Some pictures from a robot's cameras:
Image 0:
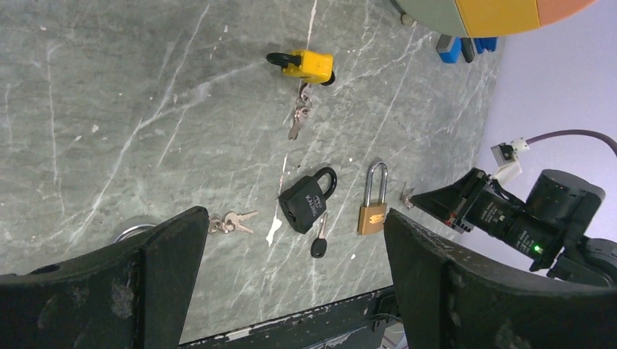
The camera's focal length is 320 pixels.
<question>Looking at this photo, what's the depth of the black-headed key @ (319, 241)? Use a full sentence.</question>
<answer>The black-headed key @ (319, 241) has a depth from the camera of 43.5 cm.</answer>
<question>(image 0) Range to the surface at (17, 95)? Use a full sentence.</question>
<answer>The camera sees the surface at (17, 95) at a depth of 20.9 cm.</answer>
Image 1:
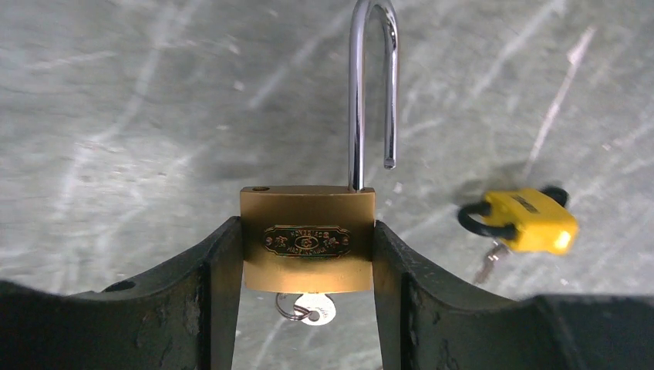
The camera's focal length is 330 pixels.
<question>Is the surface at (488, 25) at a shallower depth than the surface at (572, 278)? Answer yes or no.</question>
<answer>Yes.</answer>
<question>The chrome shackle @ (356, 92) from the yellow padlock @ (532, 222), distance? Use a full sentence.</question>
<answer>The vector from the chrome shackle @ (356, 92) to the yellow padlock @ (532, 222) has a length of 14.0 cm.</answer>
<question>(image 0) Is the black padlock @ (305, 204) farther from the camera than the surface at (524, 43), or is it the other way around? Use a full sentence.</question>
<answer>Of the black padlock @ (305, 204) and the surface at (524, 43), the one with the larger depth is the surface at (524, 43).</answer>
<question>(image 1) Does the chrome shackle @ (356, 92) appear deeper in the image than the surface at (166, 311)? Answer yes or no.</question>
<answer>Yes.</answer>
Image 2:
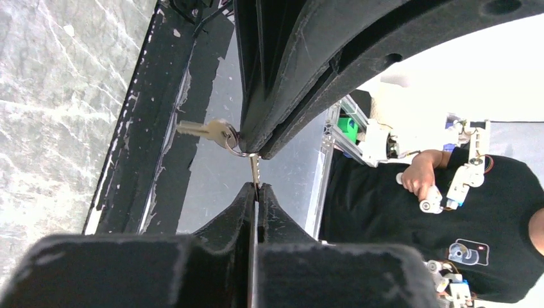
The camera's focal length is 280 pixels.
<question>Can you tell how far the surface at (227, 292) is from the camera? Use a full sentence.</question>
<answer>The picture puts the surface at (227, 292) at a depth of 5.6 cm.</answer>
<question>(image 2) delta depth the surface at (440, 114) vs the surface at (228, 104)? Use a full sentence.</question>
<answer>The distance from the camera to the surface at (440, 114) exceeds that to the surface at (228, 104) by 160.5 cm.</answer>
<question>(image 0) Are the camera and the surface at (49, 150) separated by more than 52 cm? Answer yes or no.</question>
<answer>No.</answer>
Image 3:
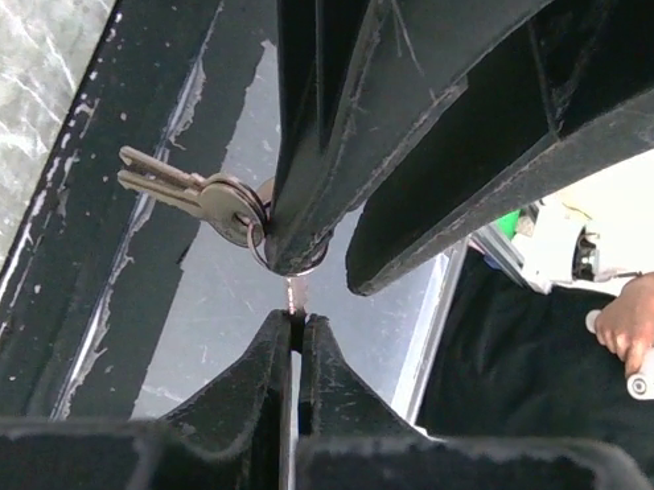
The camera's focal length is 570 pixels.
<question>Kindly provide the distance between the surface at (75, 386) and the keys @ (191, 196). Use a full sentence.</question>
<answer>A straight line from the surface at (75, 386) to the keys @ (191, 196) would be 27.8 cm long.</answer>
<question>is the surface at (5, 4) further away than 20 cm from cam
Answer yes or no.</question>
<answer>Yes.</answer>
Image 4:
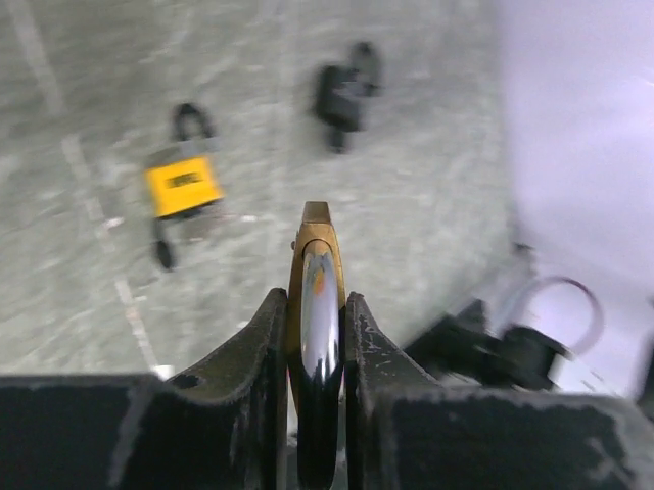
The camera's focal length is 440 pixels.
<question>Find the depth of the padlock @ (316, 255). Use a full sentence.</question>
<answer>The padlock @ (316, 255) lies at roughly 11.7 cm from the camera.</answer>
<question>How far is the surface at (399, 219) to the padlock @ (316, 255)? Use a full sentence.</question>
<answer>From the surface at (399, 219) to the padlock @ (316, 255) it is 42.7 cm.</answer>
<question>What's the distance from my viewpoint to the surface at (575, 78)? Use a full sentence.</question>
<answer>The picture puts the surface at (575, 78) at a depth of 63.8 cm.</answer>
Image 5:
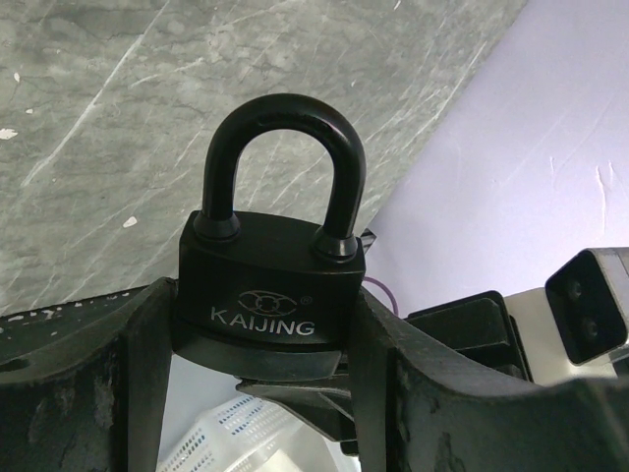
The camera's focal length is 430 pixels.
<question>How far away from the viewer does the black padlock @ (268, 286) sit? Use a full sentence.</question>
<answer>From the lens, the black padlock @ (268, 286) is about 12.0 cm away.</answer>
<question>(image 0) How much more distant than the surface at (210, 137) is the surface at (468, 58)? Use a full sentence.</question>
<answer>Relative to the surface at (210, 137), the surface at (468, 58) is further back by 31.7 cm.</answer>
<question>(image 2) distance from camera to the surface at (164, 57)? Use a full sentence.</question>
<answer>The surface at (164, 57) is at a depth of 37.0 cm.</answer>
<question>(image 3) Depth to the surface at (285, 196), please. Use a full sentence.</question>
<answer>The distance from the camera to the surface at (285, 196) comes out to 12.3 cm.</answer>
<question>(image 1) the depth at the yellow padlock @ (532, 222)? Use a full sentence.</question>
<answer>Seen from the camera, the yellow padlock @ (532, 222) lies at a depth of 19.7 cm.</answer>
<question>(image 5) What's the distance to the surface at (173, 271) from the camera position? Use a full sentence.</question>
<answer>The depth of the surface at (173, 271) is 36.6 cm.</answer>
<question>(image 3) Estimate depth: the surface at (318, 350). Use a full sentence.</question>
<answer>The range from the camera to the surface at (318, 350) is 11.1 cm.</answer>
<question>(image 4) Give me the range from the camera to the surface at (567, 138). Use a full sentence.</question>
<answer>The distance between the lens and the surface at (567, 138) is 67.6 cm.</answer>
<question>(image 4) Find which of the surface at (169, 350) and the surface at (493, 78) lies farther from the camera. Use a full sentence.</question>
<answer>Between the surface at (169, 350) and the surface at (493, 78), the one lying at greater depth is the surface at (493, 78).</answer>
